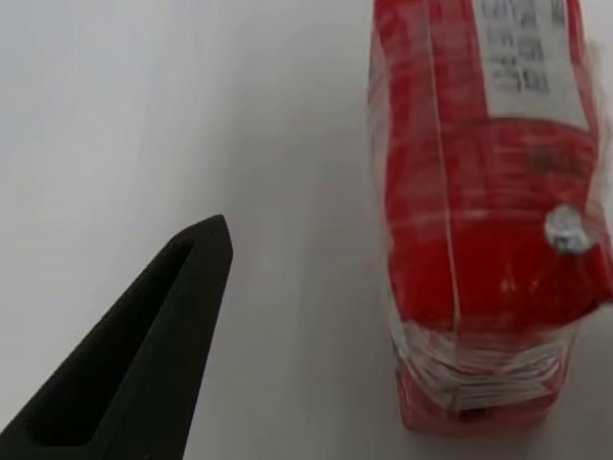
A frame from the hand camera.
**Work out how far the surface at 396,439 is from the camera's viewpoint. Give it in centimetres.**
Estimated at 14.5 cm.

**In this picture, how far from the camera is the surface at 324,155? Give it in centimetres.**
About 18.0 cm.

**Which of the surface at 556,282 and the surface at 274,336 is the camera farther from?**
The surface at 274,336 is the more distant one.

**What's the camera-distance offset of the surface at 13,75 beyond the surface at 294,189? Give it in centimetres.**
The gap is 3.4 cm.

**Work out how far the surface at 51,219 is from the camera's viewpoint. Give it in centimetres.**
Depth: 18.7 cm.

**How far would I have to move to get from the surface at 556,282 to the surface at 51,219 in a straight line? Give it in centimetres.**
Just about 15.1 cm.

